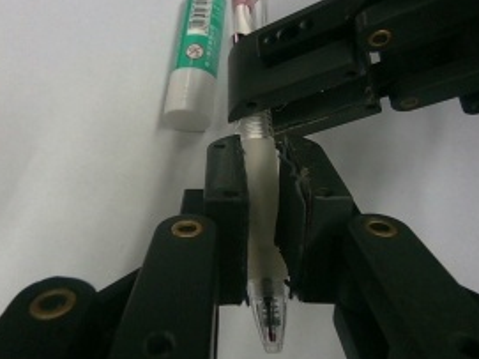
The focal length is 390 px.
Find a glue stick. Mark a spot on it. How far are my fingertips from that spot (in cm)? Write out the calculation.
Where the fingertips would meet: at (257, 181), depth ≈ 11.4 cm
Glue stick: at (191, 84), depth ≈ 19.7 cm
Ahead = object depth − fingertip depth = 19.7 − 11.4 = 8.3 cm
Right of the fingertips ≈ -2.6 cm
Down from the fingertips ≈ -4.4 cm
Straight-line distance = √(ahead² + right² + down²) = √(8.3² + (-2.6)² + (-4.4)²) = 9.7 cm
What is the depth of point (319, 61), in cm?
9.4
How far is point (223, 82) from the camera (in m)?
0.227
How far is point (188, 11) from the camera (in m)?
0.218
